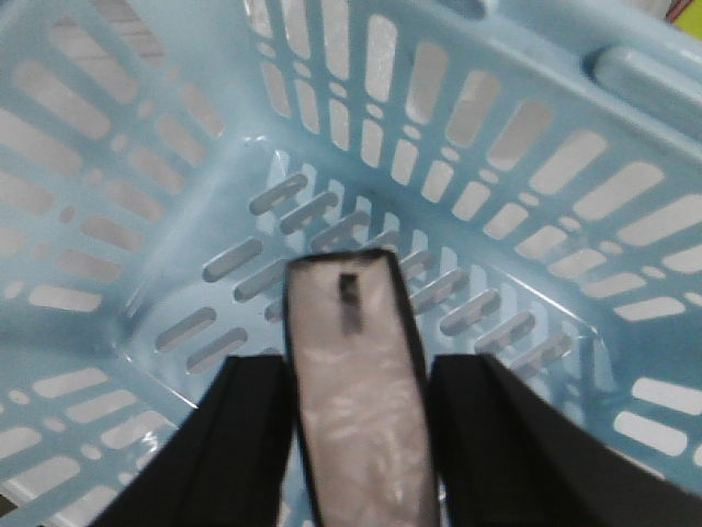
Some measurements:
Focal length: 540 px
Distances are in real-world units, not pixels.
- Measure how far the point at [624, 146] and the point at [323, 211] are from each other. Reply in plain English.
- From the point at [624, 146] to the point at [323, 211] it is 182 mm.
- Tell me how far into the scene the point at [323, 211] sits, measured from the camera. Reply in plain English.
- The image puts the point at [323, 211] at a depth of 318 mm.
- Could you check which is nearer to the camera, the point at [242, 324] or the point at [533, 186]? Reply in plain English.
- In the comparison between the point at [242, 324] and the point at [533, 186], the closer to the camera is the point at [533, 186].
